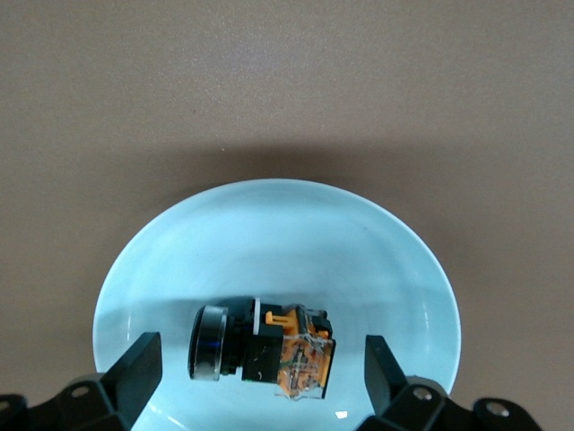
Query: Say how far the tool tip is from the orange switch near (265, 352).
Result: About 0.007 m straight-line.
